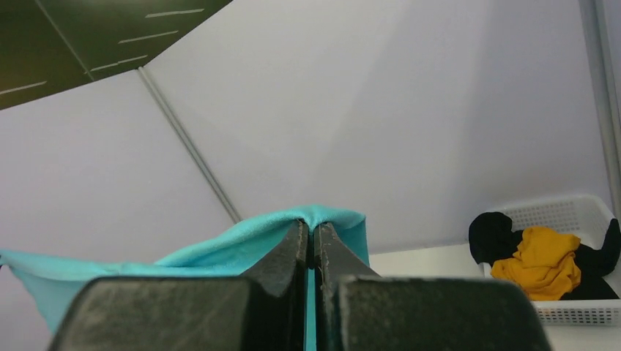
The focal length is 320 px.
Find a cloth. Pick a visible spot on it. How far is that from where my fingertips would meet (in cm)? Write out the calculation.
Where the fingertips would meet: pixel (311, 218), depth ≈ 14.9 cm
Cloth: pixel (540, 268), depth ≈ 66.8 cm
Forward = object depth − fingertip depth = 66.8 − 14.9 = 51.9 cm
Right of the fingertips ≈ 48.4 cm
Down from the fingertips ≈ 17.3 cm
Distance = √(forward² + right² + down²) = √(51.9² + 48.4² + 17.3²) = 73.0 cm
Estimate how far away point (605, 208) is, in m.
0.722
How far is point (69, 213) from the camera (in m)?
0.865
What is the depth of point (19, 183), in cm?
79.5
